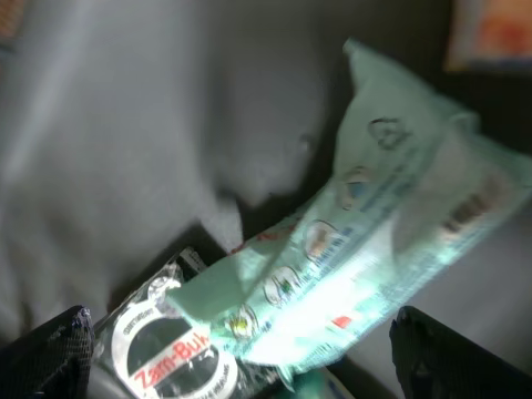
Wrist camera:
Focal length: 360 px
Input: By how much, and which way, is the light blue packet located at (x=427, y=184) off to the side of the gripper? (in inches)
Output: right by 2.2
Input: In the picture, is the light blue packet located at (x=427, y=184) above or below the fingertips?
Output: above
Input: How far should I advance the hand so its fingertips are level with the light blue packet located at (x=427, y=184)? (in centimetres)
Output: 2.4
